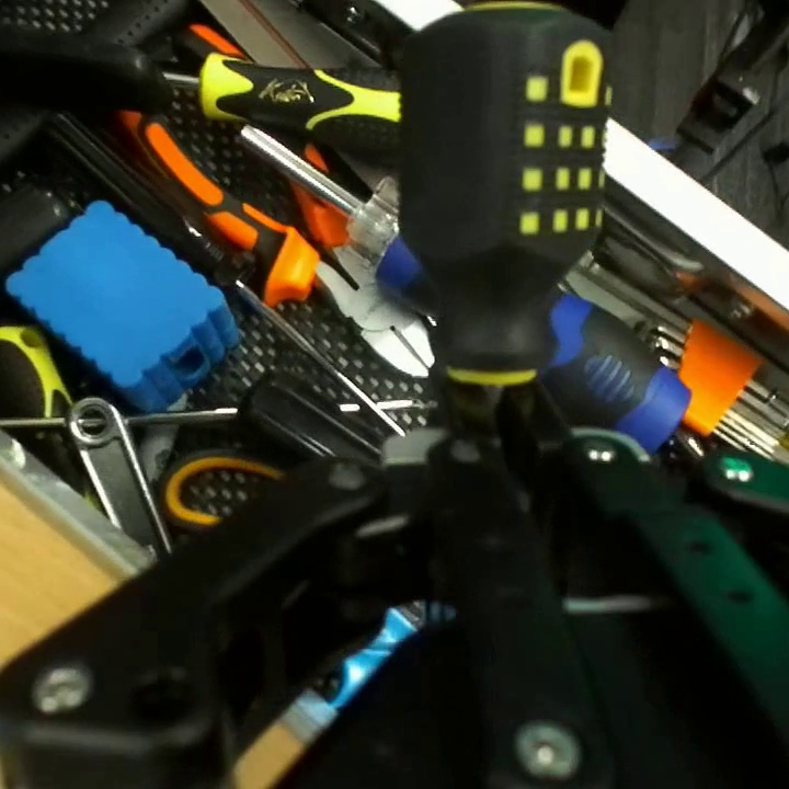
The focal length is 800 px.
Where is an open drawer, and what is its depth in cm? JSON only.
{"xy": [720, 226], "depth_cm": 34.6}
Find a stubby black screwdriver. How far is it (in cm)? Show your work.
Location: (500, 185)
Endpoints: (400, 191), (604, 191)
Size in pixels = 604 - 400 = 204 px
Physical size ≈ 3.8 cm
Distance from the camera = focal length · physical size / size in pixels = 800 · 3.8 / 204 = 14.9 cm
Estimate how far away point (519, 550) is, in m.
0.092
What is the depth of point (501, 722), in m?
0.072
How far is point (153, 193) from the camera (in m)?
0.364
